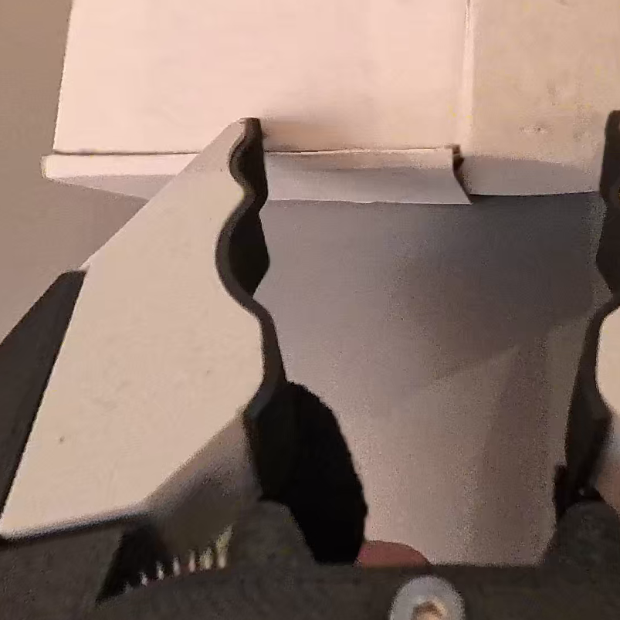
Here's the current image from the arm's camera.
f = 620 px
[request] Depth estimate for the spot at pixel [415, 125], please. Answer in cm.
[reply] 13.8 centimeters
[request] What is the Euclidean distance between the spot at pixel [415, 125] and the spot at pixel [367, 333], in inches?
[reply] 2.9 inches
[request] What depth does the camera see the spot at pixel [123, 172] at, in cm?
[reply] 16.2 centimeters
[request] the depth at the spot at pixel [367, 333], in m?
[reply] 0.194 meters
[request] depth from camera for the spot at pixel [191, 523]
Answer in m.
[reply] 0.075 meters
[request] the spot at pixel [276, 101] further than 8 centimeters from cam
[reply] Yes
